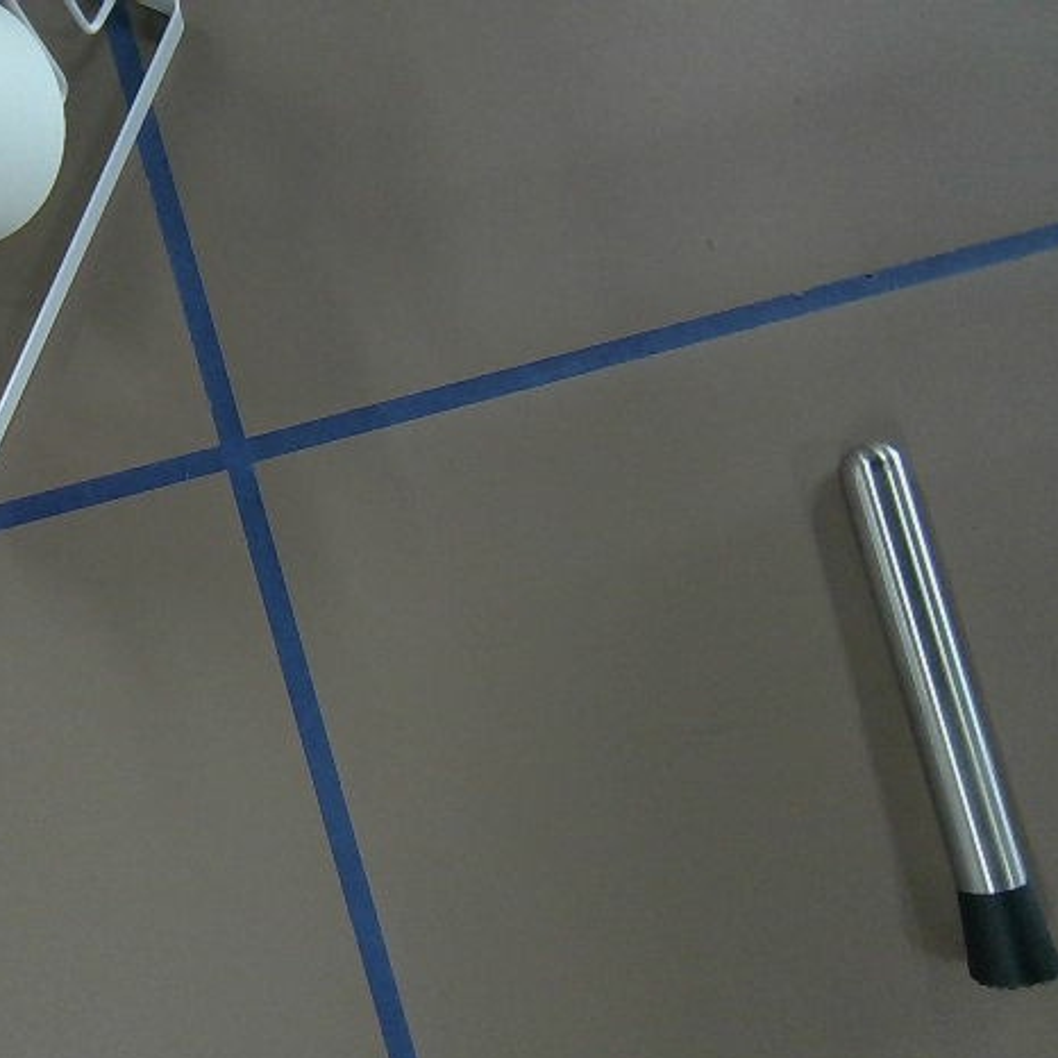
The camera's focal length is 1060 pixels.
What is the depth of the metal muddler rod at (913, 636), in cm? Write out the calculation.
Real size ≈ 20.7 cm
Edges: (856, 450), (1021, 983)
Size in the image = sqrt((1021 - 856)^2 + (983 - 450)^2) = 558 px
Depth = focal length * real size / size in the image = 1060 * 20.7 / 558 = 39.3 cm
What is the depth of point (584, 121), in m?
0.426
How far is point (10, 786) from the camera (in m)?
0.392
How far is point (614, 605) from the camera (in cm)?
41.3
